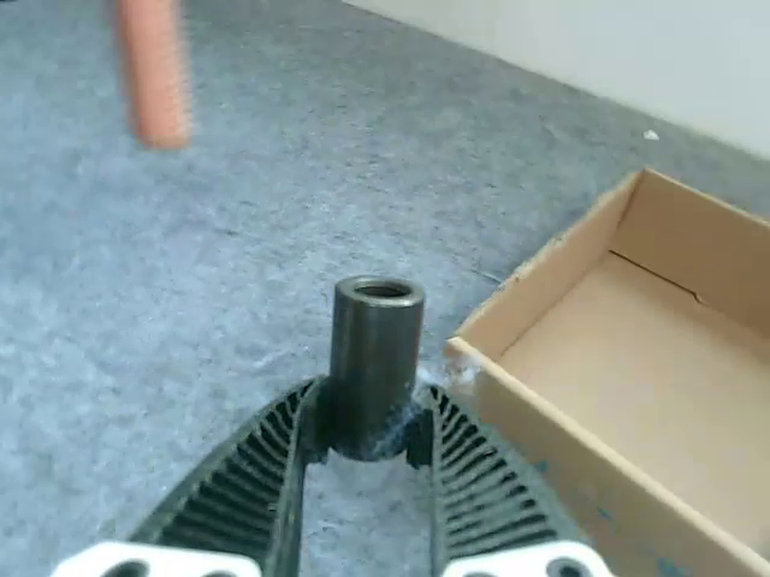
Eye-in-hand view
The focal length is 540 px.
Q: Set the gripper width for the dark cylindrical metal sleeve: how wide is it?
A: 1.8 cm.
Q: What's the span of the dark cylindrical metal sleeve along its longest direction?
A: 3.9 cm.
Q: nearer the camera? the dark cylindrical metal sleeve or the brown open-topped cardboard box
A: The dark cylindrical metal sleeve.
